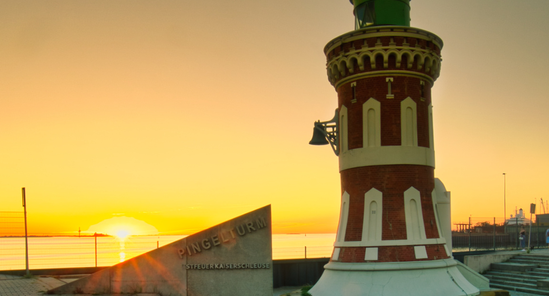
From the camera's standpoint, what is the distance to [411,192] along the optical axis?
17.2m

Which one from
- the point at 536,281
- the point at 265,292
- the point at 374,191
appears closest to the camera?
the point at 265,292

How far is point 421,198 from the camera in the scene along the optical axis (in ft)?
56.9

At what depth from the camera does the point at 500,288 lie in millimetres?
21592

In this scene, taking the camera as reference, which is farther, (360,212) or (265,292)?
(360,212)

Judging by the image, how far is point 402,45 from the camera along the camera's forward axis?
684 inches

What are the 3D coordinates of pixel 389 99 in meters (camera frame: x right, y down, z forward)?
(3.77, -1.60, 17.39)

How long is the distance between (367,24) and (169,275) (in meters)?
11.1

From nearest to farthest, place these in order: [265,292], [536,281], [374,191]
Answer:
1. [265,292]
2. [374,191]
3. [536,281]

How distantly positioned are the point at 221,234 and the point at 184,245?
3.29ft

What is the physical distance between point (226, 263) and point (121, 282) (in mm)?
2976

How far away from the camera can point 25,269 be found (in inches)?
890

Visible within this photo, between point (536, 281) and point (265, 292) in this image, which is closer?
point (265, 292)

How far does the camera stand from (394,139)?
1728cm

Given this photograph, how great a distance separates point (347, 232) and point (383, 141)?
3.27m

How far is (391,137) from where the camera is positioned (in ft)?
56.7

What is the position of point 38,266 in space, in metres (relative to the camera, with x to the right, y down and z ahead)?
(-9.99, 5.04, 22.92)

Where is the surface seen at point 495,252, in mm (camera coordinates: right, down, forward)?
(10795, 5069, 25449)

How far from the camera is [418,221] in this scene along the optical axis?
56.2 ft

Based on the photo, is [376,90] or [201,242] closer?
[201,242]

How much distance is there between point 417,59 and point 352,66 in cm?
218

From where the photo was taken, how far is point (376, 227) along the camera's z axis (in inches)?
673

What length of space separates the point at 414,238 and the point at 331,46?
23.3 feet
